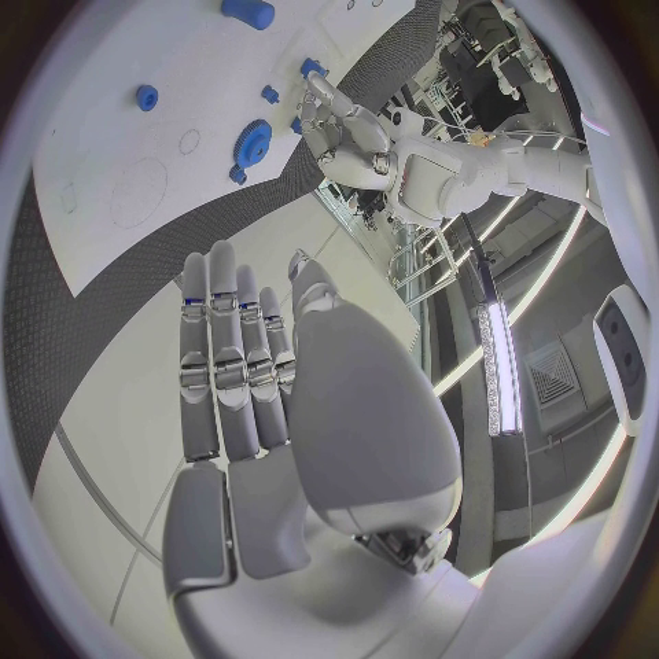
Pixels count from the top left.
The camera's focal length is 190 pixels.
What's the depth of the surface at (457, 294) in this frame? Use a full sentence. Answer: The surface at (457, 294) appears at a camera distance of 238.7 cm.
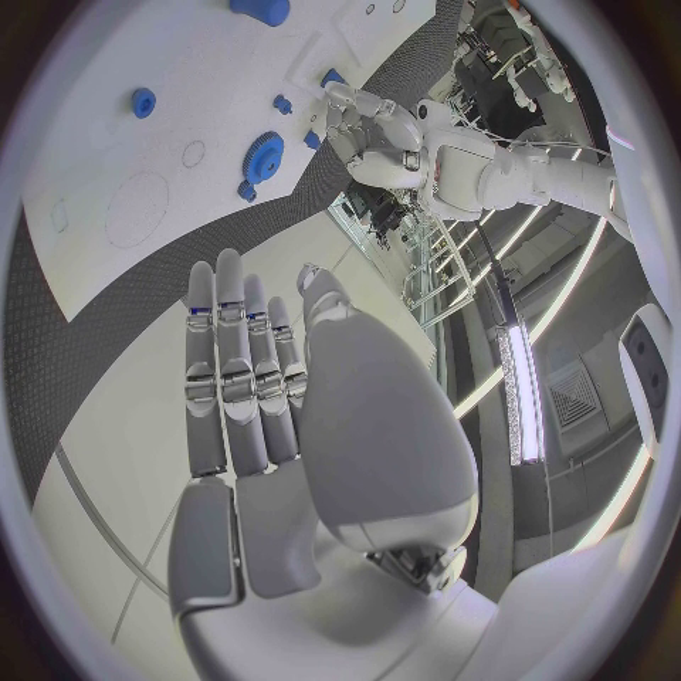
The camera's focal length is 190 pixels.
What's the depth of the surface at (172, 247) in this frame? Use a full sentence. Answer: The surface at (172, 247) appears at a camera distance of 17.5 cm.
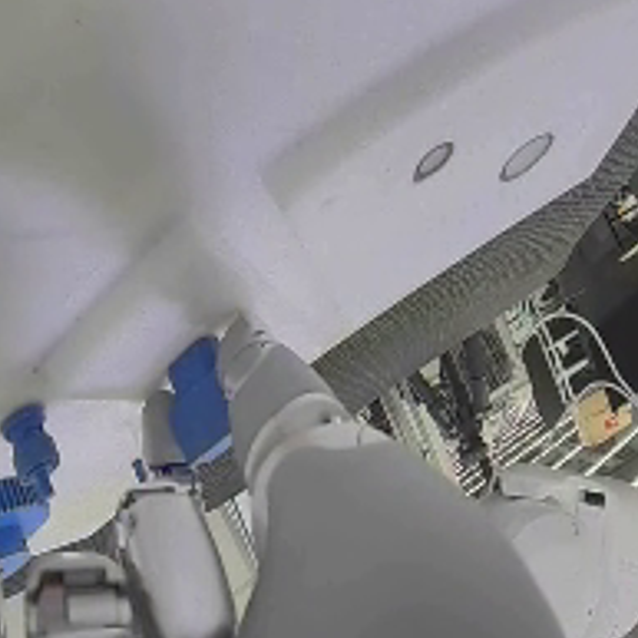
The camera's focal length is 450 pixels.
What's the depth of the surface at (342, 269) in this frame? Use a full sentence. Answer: The surface at (342, 269) appears at a camera distance of 15.8 cm.
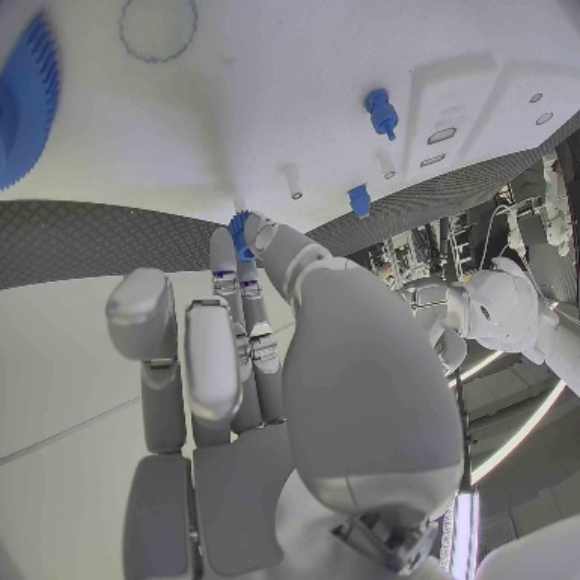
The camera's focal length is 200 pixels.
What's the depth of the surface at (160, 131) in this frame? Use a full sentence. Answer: The surface at (160, 131) appears at a camera distance of 7.0 cm.
